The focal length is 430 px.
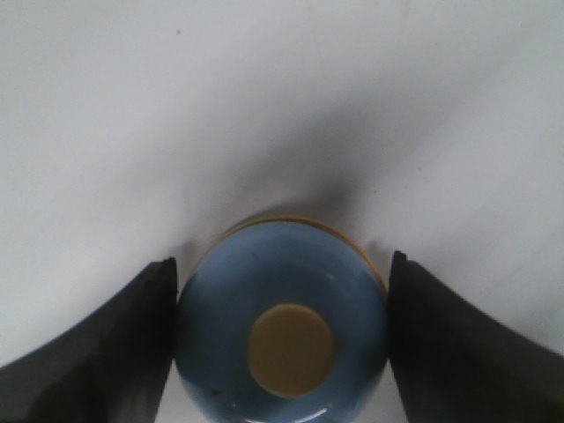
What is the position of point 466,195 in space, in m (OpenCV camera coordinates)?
(0.058, 0.001, 0.139)

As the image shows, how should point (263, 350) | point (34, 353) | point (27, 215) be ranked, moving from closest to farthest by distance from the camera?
point (34, 353)
point (263, 350)
point (27, 215)

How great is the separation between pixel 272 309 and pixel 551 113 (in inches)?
4.46

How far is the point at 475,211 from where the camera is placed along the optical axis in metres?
0.14

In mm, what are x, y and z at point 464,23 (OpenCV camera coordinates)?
(59, -55, 141)

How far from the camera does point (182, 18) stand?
132mm

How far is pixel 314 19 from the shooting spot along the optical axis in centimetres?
13.6

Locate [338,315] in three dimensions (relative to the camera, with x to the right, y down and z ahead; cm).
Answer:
(1.3, 2.8, 10.0)

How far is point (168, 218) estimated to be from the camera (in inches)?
5.10

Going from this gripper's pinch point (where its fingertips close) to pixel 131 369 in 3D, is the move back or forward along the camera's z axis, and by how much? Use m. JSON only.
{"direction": "back", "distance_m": 0.032}

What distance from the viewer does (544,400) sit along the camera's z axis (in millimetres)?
54

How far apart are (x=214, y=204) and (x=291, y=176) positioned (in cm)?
2.5

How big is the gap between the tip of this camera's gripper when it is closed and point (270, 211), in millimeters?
32

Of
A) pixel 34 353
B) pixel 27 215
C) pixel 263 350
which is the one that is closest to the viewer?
pixel 34 353

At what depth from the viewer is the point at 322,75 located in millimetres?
136

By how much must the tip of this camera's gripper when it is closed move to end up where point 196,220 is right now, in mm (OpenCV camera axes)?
(-26, -25, 14)

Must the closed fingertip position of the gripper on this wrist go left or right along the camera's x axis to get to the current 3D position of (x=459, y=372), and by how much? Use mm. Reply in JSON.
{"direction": "right", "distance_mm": 31}

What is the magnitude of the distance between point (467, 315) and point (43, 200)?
0.375 ft

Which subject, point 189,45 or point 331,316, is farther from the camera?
point 189,45

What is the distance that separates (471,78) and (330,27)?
1.90 inches

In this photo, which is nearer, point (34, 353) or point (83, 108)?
point (34, 353)

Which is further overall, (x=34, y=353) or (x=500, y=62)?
(x=500, y=62)

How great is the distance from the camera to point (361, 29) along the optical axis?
13.8 cm

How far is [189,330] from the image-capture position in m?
0.10

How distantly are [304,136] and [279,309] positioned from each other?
5.8 centimetres

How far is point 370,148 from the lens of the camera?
0.14m
